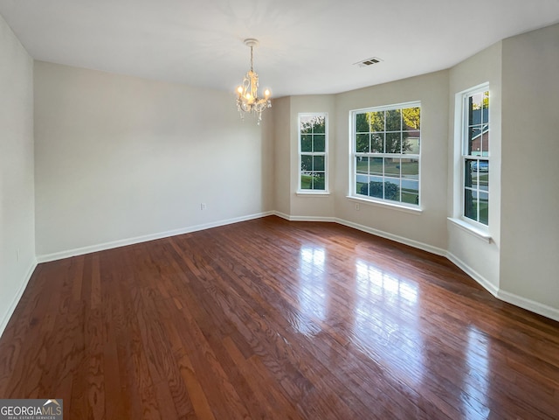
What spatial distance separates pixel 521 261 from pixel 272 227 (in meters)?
3.74

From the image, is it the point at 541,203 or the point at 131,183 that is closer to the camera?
the point at 541,203

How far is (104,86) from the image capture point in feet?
13.7

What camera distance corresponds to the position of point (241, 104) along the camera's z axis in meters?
3.39

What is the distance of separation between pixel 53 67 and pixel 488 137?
545 centimetres

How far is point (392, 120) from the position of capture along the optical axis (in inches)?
190

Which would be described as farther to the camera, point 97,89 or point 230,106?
point 230,106

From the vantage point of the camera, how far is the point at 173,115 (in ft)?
16.0

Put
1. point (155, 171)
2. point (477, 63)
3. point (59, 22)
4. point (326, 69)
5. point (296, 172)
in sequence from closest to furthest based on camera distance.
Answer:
point (59, 22) < point (477, 63) < point (326, 69) < point (155, 171) < point (296, 172)

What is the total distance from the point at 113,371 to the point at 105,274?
75.6 inches

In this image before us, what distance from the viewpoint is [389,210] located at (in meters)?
4.87

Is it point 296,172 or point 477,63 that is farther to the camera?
point 296,172

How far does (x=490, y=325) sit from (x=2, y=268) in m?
4.21

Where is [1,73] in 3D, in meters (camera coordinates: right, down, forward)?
(-2.43, -1.20, 2.51)

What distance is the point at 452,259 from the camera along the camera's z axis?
12.7ft

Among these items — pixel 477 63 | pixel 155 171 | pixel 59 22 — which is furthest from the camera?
pixel 155 171

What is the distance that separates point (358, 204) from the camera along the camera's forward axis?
5449 millimetres

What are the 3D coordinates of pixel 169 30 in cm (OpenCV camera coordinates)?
(-106, -172, 275)

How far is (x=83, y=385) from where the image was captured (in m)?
1.81

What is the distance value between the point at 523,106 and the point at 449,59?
1196 mm

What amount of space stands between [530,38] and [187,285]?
417 centimetres

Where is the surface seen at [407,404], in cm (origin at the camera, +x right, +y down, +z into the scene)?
(75, 114, 168)

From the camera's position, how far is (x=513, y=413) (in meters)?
1.62
